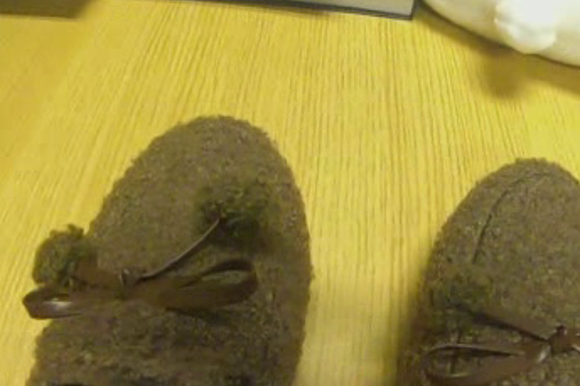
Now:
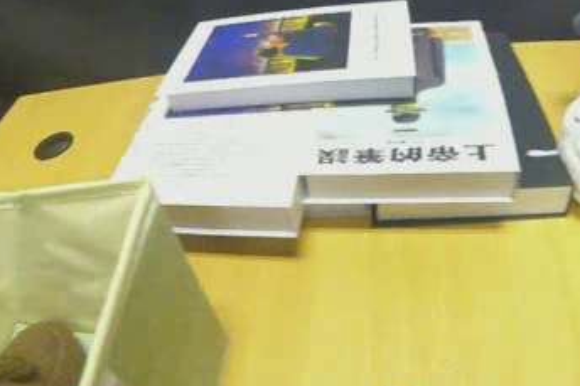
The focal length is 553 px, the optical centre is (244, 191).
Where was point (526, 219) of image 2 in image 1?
[359, 14]
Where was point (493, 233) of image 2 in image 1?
[313, 19]
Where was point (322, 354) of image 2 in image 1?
[61, 115]
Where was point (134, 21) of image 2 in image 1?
out of view
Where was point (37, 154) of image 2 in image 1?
out of view
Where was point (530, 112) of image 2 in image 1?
out of view
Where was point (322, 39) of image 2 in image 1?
out of view
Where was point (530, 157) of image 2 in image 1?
out of view
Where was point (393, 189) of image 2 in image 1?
out of view
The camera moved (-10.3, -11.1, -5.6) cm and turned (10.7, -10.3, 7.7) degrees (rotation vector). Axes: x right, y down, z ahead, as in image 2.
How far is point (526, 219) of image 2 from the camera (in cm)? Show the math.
Same point in image 1: (359, 14)
Lens distortion: too large to triangulate
Depth by eye ≈ 40.2 cm
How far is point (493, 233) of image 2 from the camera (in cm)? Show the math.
Same point in image 1: (313, 19)
Lens distortion: too large to triangulate
Depth by eye ≈ 40.2 cm
